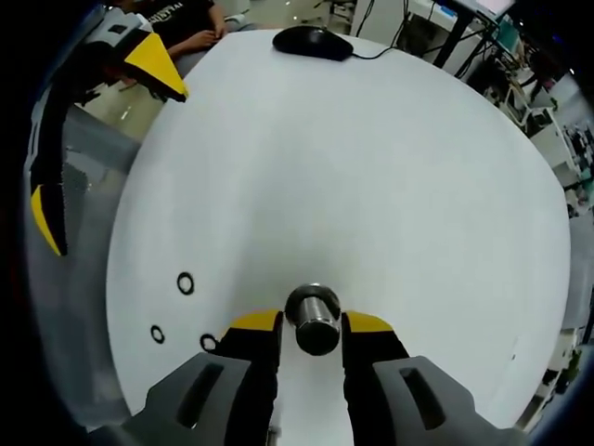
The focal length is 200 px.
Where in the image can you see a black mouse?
(311, 42)

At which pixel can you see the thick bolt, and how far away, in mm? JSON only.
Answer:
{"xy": [315, 319], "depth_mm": 74}

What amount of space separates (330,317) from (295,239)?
71mm

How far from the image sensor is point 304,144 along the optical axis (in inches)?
6.22

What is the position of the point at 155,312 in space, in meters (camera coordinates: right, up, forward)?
(-0.135, -0.078, 0.129)

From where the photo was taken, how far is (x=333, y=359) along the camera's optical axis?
128 mm

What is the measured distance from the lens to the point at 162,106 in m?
0.174

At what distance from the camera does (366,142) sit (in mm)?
160

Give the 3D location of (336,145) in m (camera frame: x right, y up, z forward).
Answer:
(0.028, 0.071, 0.159)

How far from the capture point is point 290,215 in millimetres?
147

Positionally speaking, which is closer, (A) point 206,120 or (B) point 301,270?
(B) point 301,270

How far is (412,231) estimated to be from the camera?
14.6 cm

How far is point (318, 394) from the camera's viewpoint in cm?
12.1

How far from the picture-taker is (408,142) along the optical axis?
0.531ft

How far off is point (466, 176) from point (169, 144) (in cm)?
32.5

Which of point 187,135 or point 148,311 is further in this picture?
point 187,135

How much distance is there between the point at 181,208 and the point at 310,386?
185 mm

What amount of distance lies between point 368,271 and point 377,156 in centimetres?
9.9
